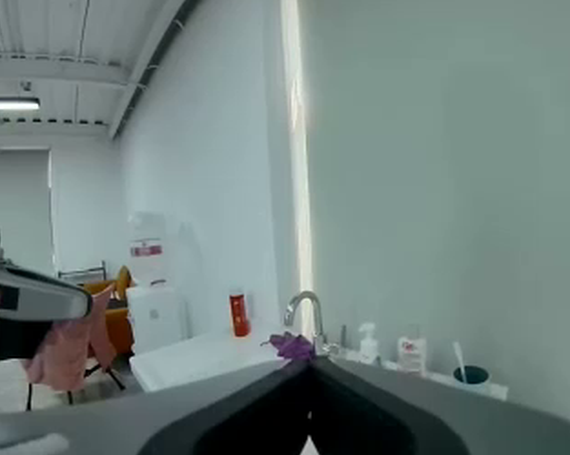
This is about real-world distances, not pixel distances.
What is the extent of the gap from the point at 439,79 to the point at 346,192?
0.474 meters

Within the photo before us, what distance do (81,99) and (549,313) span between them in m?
4.592

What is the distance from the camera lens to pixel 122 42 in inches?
82.37

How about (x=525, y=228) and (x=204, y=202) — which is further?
(x=204, y=202)

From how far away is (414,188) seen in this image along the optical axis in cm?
75.8

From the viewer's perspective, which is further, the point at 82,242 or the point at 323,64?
the point at 82,242

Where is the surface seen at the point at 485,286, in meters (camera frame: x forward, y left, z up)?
(0.615, -0.528, -0.161)

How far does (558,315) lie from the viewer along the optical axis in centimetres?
47.1

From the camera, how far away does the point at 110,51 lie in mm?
2178

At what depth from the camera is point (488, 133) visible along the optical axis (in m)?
0.579

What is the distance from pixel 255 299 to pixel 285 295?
16.8 cm

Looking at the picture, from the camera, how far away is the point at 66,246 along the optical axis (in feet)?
12.085

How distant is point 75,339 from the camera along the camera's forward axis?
1.452 metres

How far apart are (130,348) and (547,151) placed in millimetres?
2971

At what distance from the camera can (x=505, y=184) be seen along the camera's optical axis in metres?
0.562

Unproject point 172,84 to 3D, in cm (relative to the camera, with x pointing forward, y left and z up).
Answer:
(191.8, 88.3, 108.9)

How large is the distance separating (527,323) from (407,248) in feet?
1.305

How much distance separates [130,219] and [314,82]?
54.12 inches

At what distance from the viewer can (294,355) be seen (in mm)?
845

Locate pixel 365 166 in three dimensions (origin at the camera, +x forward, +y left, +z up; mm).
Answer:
(883, -267, 205)

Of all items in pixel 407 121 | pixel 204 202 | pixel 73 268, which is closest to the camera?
pixel 407 121

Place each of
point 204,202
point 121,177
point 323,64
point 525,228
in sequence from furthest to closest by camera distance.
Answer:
1. point 121,177
2. point 204,202
3. point 323,64
4. point 525,228

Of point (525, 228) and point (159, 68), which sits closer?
point (525, 228)
